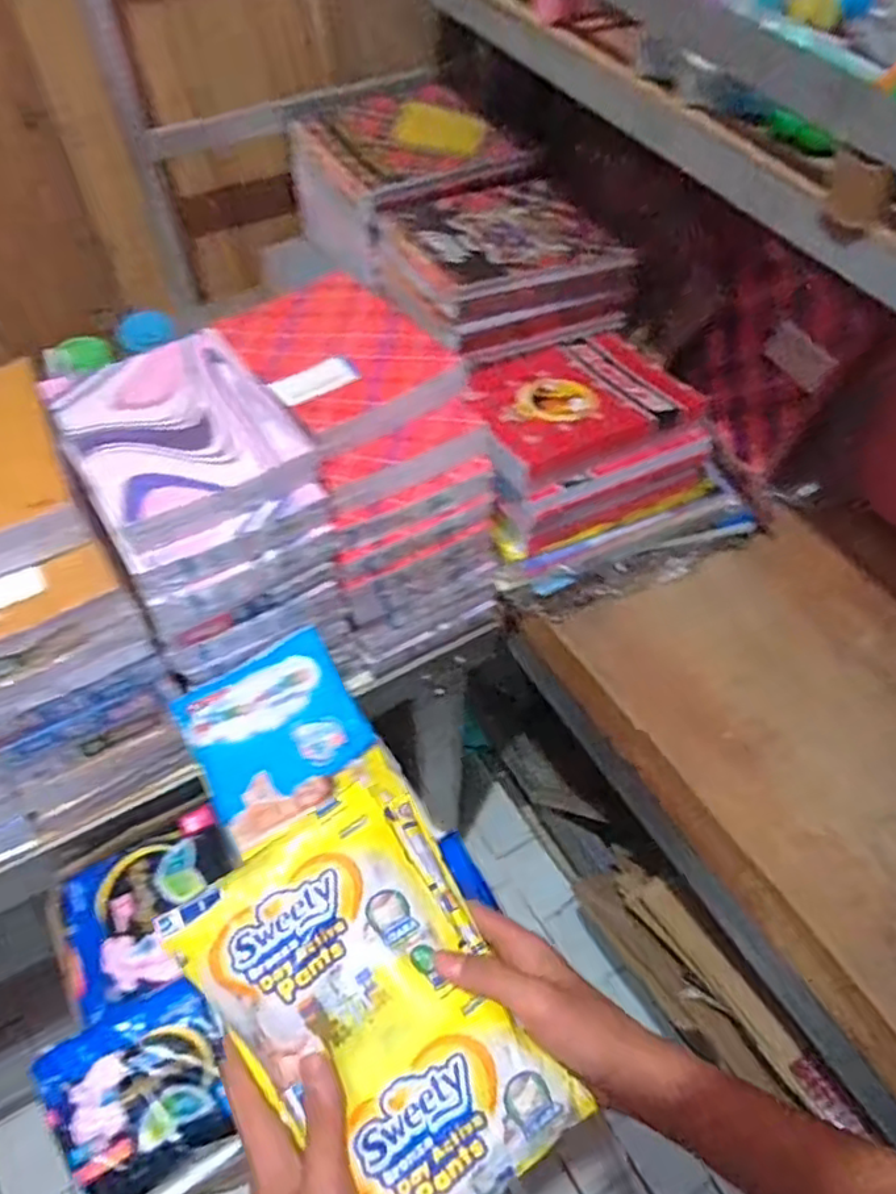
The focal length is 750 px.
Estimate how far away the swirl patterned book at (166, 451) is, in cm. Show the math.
Edges: (82, 484), (284, 408)
True size ≈ 18.0 cm
Apparent size = √((284 - 82)² + (484 - 408)²) = 216 px
Distance from the camera = focal length × true size / apparent size = 750 × 18.0 / 216 = 62.5 cm
